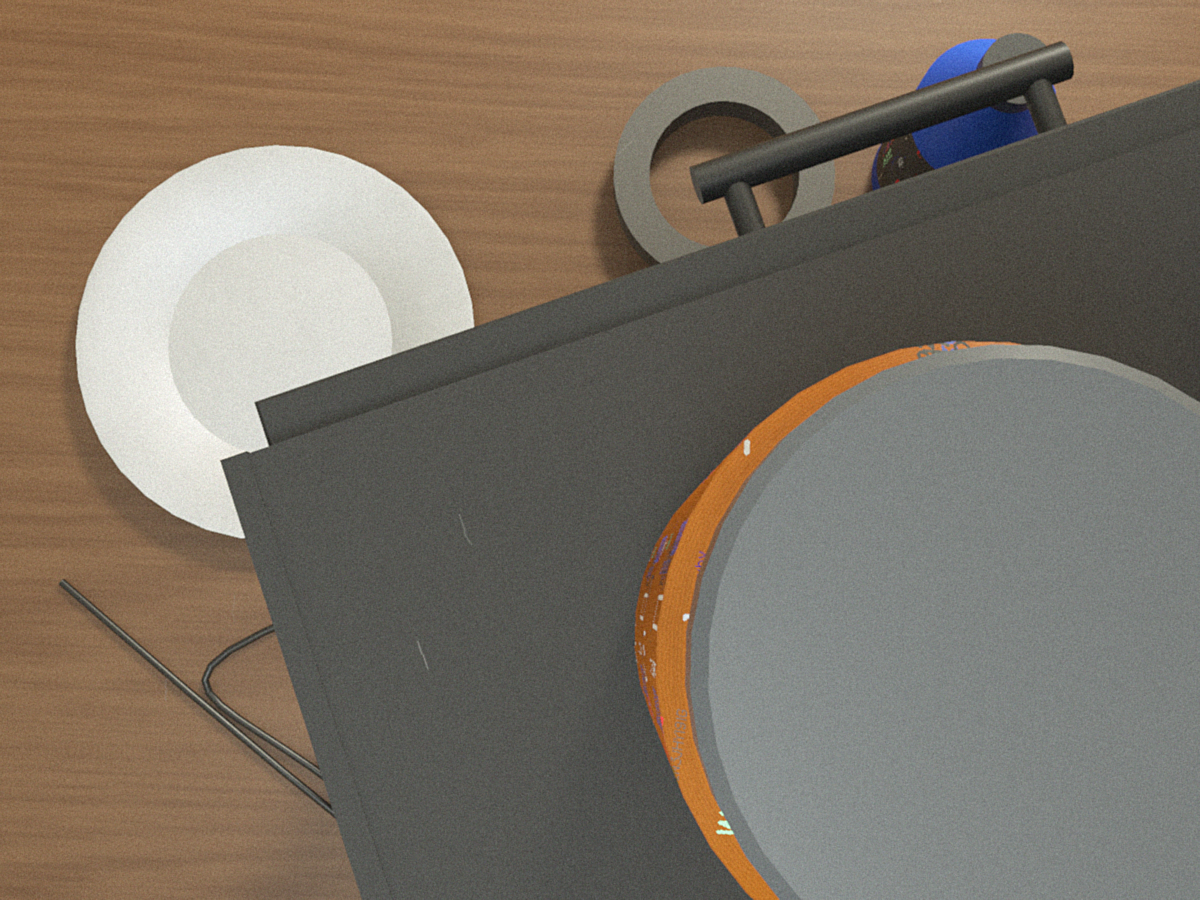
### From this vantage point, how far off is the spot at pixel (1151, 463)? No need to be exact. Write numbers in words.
One hundred seventy-seven millimetres.

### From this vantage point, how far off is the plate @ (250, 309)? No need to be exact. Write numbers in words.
Seven hundred sixty-seven millimetres.

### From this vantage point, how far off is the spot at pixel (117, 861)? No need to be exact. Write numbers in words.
Seven hundred forty-five millimetres.

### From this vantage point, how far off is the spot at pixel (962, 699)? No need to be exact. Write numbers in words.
One hundred seventy-five millimetres.

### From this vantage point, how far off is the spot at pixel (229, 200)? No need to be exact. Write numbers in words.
Seven hundred sixty-five millimetres.

